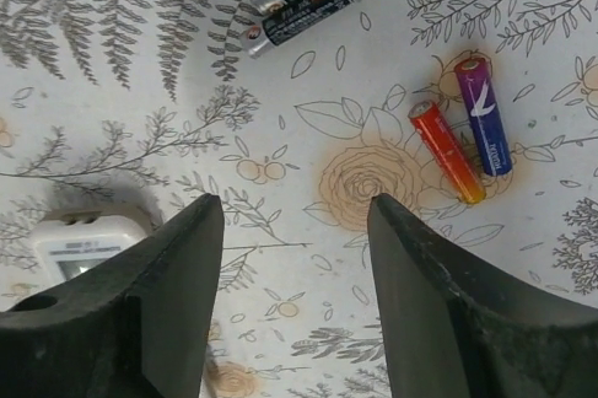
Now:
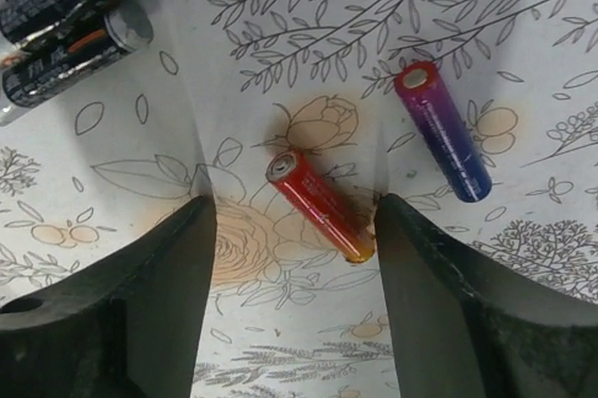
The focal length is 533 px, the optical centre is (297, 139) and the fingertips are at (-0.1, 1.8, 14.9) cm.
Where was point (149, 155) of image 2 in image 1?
[337, 97]
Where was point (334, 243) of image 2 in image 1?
[459, 192]
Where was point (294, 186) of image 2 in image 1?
[431, 133]
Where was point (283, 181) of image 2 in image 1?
[422, 128]
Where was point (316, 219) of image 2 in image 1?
[446, 166]
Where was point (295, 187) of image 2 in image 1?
[432, 134]
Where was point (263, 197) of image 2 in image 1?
[415, 140]
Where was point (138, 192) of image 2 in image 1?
[323, 131]
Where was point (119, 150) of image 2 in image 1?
[318, 92]
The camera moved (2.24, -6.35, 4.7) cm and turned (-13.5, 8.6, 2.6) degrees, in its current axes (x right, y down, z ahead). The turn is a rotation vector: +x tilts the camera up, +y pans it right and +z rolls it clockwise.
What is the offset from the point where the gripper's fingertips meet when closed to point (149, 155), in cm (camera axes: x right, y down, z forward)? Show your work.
Match in image 1: (337, 97)
Lens distortion: small
With the camera's turn undone = (337, 97) rotated by (13.5, -8.6, -2.6) degrees = (251, -34)
Shift in y = -34 - 155 = -189 px
Pixels from centre = -34 - 139 = -173 px
Depth = (focal length * move down - pixels from centre * move ahead) / shift = (533 * (-6.35) - (-173) * 4.7) / (-189) = (-3384.55 - (-813.1)) / (-189) = -2571.45 / (-189) = 13.6 cm
Right of the camera = (x - centre x) * depth / focal length = (149 - 297) * 13.6 / 533 = -3.8 cm
Down from the camera = (y - centre y) * depth / focal length = (155 - 139) * 13.6 / 533 = 0.4 cm
From the fingertips = (right, down, depth) - fingertips = (-3.8, 0.4, 13.6) - (-0.1, 1.8, 14.9) = (-3.7, -1.4, -1.3) cm
Between the fingers? no
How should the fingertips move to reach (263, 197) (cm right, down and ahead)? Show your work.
Match in image 1: (415, 140)
Lens distortion: small
With the camera's turn undone = (415, 140) rotated by (13.5, -8.6, -2.6) degrees = (332, 10)
Shift in y = 10 - 197 = -187 px
Pixels from centre = 10 - 139 = -129 px
Depth = (focal length * move down - pixels from centre * move ahead) / shift = (533 * (-6.35) - (-129) * 4.7) / (-187) = (-3384.55 - (-606.3)) / (-187) = -2778.25 / (-187) = 14.9 cm
Right of the camera = (x - centre x) * depth / focal length = (263 - 297) * 14.9 / 533 = -1.0 cm
Down from the camera = (y - centre y) * depth / focal length = (197 - 139) * 14.9 / 533 = 1.6 cm
From the fingertips = (right, down, depth) - fingertips = (-1.0, 1.6, 14.9) - (-0.1, 1.8, 14.9) = (-0.9, -0.2, 0.0) cm
Between the fingers? yes
